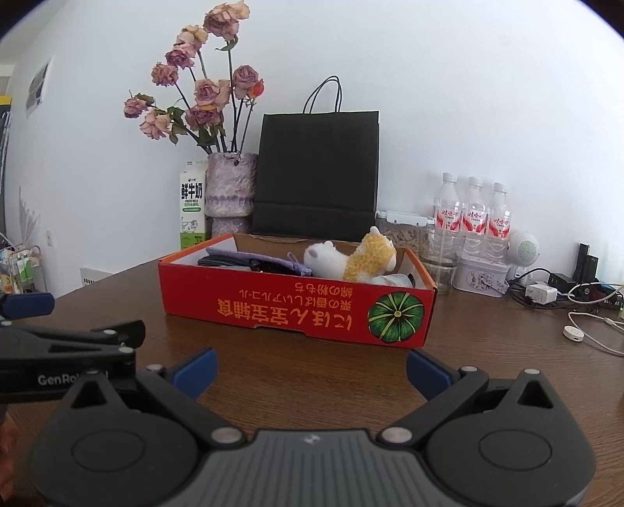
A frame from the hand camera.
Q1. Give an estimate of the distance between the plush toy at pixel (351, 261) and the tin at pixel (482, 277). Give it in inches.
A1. 10.9 inches.

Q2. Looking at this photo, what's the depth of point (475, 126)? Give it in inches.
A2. 20.5 inches.

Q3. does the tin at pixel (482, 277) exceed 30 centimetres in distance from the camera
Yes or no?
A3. Yes.

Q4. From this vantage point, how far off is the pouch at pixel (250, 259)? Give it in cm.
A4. 37.9 centimetres.

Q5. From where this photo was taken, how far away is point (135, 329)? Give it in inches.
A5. 6.1 inches.

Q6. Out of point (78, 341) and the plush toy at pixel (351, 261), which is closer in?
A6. Point (78, 341).

